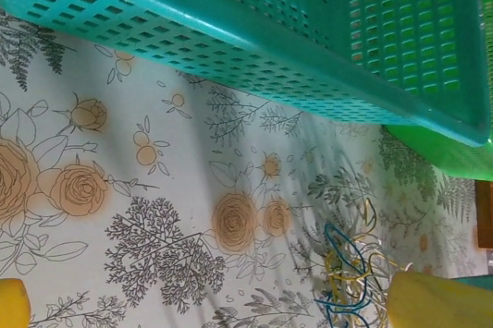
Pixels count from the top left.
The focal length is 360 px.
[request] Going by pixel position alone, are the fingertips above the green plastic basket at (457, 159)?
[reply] no
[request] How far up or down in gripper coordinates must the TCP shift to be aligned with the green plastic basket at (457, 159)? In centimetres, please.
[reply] 8.9 down
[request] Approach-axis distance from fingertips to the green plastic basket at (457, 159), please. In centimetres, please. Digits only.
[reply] 27.0
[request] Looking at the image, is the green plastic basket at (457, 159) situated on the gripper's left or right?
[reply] right
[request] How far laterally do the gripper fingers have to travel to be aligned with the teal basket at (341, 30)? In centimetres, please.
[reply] 12.8 to the right
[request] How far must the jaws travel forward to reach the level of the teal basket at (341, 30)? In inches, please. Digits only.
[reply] 11.2
